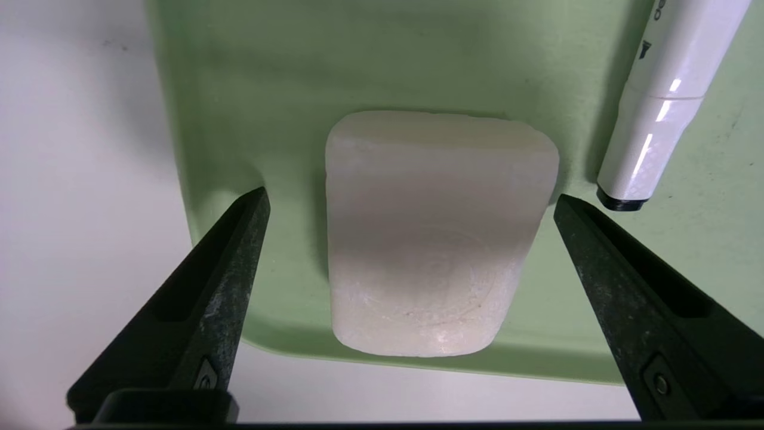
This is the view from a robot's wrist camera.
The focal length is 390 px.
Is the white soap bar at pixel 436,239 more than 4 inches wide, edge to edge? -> No
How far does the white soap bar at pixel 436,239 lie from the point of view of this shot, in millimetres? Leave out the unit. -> 107
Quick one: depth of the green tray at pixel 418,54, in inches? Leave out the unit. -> 4.0
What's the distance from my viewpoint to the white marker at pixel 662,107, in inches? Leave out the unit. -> 3.8
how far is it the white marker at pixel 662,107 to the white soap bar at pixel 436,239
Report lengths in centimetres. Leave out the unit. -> 6.6
